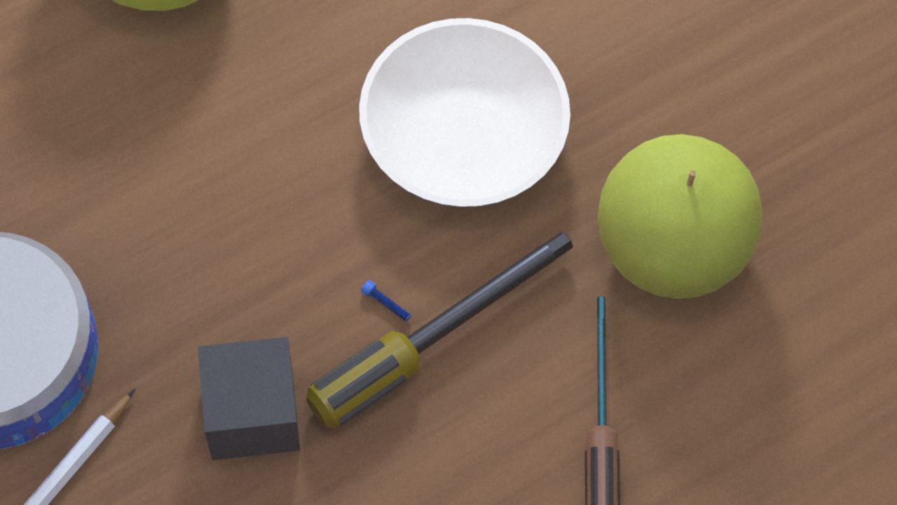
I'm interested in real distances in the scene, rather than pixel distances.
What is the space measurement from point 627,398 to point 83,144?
0.259 metres

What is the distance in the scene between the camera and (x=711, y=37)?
938mm

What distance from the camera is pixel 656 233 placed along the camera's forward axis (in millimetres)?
839

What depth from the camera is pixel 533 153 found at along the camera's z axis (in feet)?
2.959

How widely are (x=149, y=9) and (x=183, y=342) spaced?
148 millimetres

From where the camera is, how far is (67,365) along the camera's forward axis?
0.833 meters

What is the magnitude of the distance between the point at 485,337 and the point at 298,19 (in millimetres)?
172

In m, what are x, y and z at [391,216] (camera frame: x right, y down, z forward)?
(-0.024, -0.015, 0.900)

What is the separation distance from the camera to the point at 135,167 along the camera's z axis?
2.974ft

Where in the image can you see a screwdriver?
[403,351]

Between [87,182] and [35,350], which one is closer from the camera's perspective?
[35,350]

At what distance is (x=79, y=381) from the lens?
0.846m

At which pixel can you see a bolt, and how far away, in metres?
(384, 300), 0.879 metres

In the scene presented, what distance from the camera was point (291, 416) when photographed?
2.706 feet

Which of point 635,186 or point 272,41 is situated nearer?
point 635,186

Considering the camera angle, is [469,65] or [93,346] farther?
[469,65]

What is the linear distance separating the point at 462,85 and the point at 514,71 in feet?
0.077

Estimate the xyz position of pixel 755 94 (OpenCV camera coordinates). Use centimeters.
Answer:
(13.5, -7.0, 92.7)

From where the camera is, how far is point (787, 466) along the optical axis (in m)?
0.859
